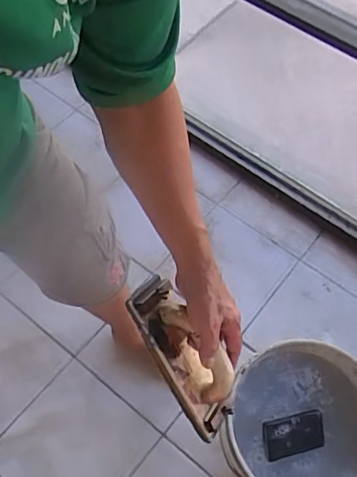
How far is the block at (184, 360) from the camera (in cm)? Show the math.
Opposite edges: (145, 280), (223, 419)
Physical size ≈ 22.1 cm
Apparent size = sqrt((223 - 145)^2 + (419 - 280)^2) = 159 px
Focal length ≈ 500 px
Depth = focal length * physical size / apparent size = 500 * 22.1 / 159 = 69.5 cm
